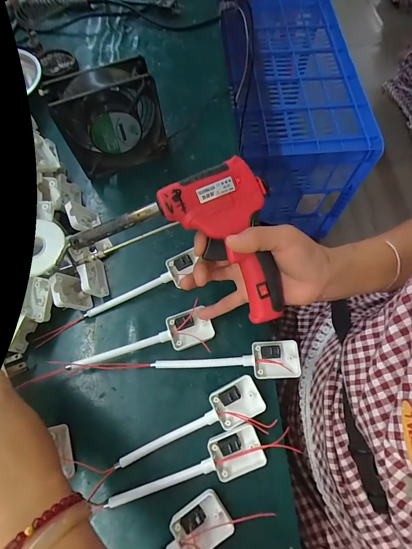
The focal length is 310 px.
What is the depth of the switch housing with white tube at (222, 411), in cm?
30.6
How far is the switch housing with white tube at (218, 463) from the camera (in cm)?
29.1
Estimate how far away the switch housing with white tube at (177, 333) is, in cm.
33.9
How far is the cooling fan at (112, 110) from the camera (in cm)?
39.2
